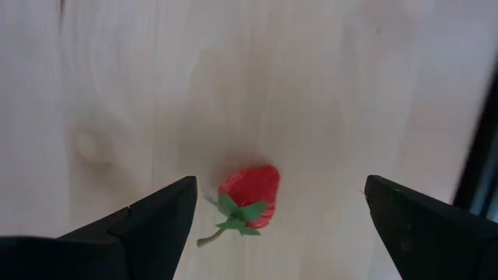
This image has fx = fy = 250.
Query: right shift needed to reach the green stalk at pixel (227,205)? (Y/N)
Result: N.
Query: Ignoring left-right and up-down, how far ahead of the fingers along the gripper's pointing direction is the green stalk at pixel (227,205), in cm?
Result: ~1.2 cm.
